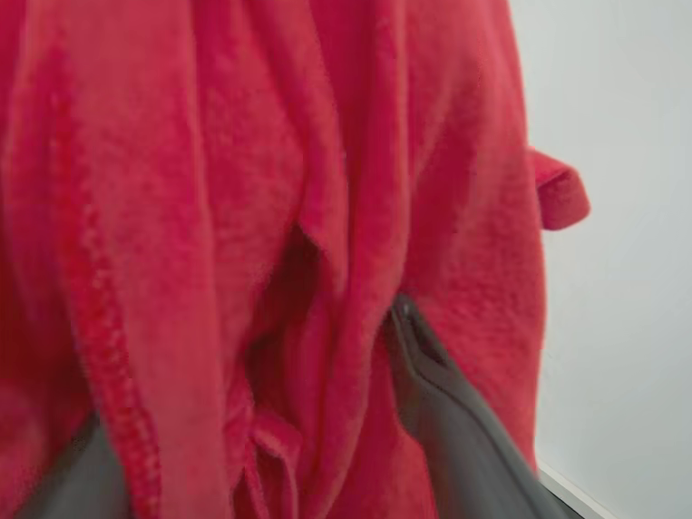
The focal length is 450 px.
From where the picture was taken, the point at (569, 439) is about 62.4 centimeters away.
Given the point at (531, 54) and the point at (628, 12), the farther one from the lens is the point at (531, 54).
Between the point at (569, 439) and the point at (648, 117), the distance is 41.8 centimeters.
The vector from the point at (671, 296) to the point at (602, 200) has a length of 12.5 centimeters.
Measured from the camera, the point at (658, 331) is 51.7 centimeters away.
